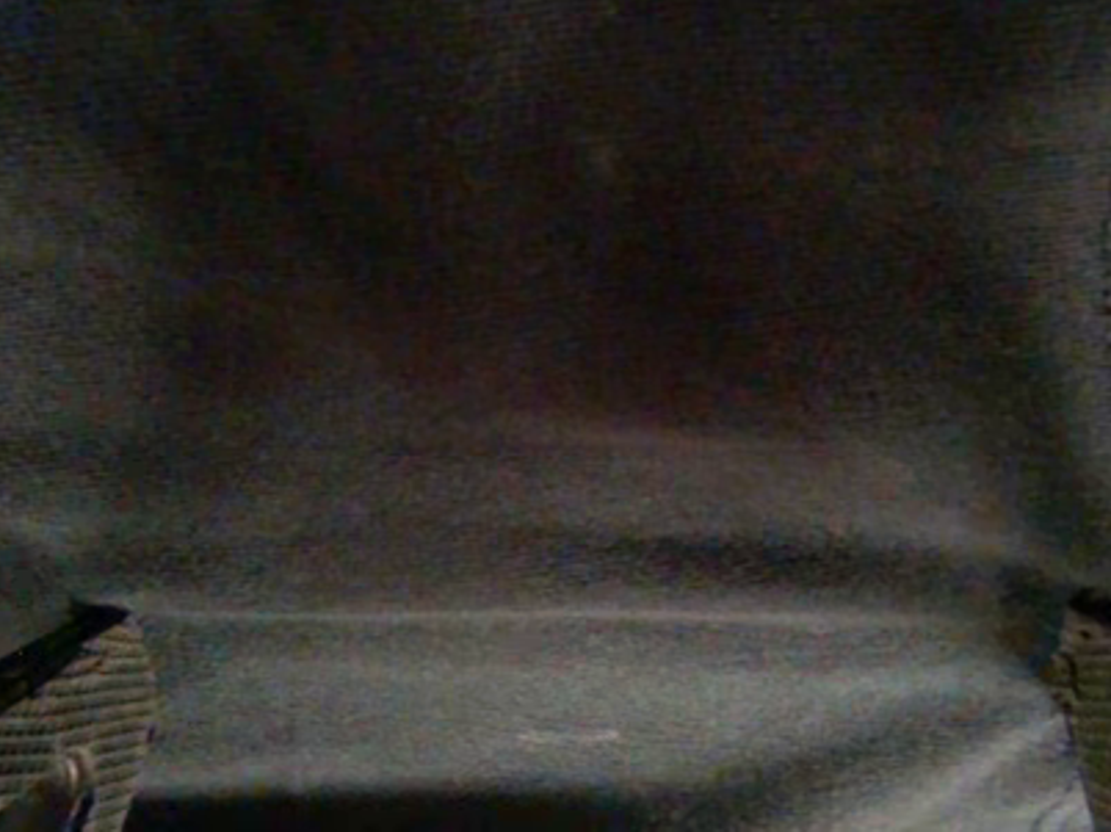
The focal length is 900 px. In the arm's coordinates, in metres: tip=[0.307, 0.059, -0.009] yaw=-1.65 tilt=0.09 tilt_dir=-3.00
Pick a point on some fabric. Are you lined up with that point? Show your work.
Fabric: at (565, 277)
Spot straight below the gripper: (575, 631)
Offset right in the image ≈ 0.000 m
Offset up in the image ≈ 0.044 m
Image right, in the arm's axes = (cos(yaw), sin(yaw)) = (cos(-1.65), sin(-1.65)) = (-0.079, -0.997)
Image up, in the arm's axes = (-sin(yaw), cos(yaw)) = (0.997, -0.079)
Move = offset right · image right + offset up · image up = 0.000 · (-0.079, -0.997) + 0.044 · (0.997, -0.079) = (0.044, -0.003) m
New position = tip + move = (0.307, 0.059) + (0.044, -0.003) = (0.351, 0.056) m
Distance to move = √(0.044² + (-0.003)²) = 0.044 m
Lined up (within 0.02 m)? 0.044 ≥ 0.02, so no
